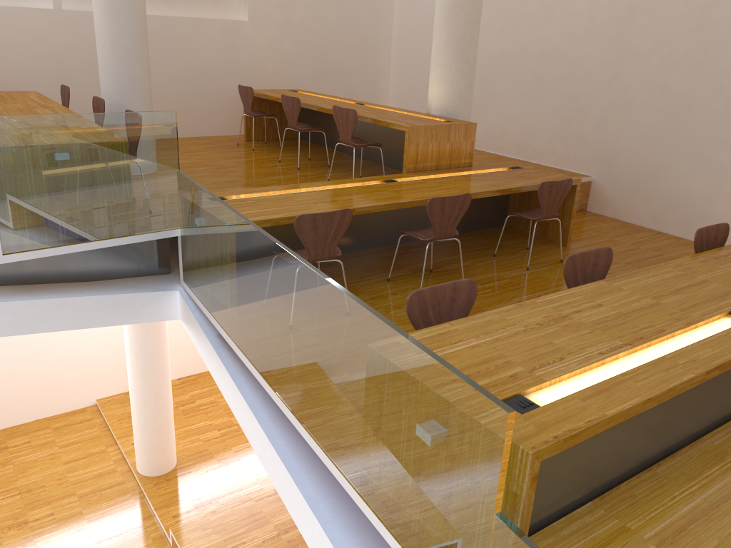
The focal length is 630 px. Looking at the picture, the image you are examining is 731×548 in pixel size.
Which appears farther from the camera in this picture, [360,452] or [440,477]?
[360,452]

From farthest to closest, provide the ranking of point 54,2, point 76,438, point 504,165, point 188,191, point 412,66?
point 412,66 → point 76,438 → point 54,2 → point 504,165 → point 188,191

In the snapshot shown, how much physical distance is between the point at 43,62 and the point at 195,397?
4383 millimetres

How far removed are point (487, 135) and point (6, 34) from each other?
212 inches

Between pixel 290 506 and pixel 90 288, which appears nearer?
pixel 290 506

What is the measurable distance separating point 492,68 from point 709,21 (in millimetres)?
2581

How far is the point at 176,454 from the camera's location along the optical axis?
7.26 metres

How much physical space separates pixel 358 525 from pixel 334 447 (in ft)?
1.31

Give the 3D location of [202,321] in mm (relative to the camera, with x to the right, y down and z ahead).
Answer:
(-1041, 303, 4041)

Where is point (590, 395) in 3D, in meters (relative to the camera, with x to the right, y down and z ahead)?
(0.72, 0.39, 2.03)

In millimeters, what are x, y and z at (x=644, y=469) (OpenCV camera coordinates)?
(981, 688, 2223)

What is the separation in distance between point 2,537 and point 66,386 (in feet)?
7.24

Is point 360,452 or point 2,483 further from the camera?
point 2,483

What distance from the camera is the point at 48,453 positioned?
23.8 ft

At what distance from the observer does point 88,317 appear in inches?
158

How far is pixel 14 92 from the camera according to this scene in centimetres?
610

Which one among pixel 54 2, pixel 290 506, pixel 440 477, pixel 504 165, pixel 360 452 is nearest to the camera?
pixel 440 477

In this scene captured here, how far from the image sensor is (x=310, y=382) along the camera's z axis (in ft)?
8.84

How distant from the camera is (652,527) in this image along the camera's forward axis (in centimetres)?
192

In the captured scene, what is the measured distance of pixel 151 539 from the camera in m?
6.12

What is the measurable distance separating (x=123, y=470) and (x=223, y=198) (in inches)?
169

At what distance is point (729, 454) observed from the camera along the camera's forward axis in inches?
90.3

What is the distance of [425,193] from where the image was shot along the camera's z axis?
4.59 m
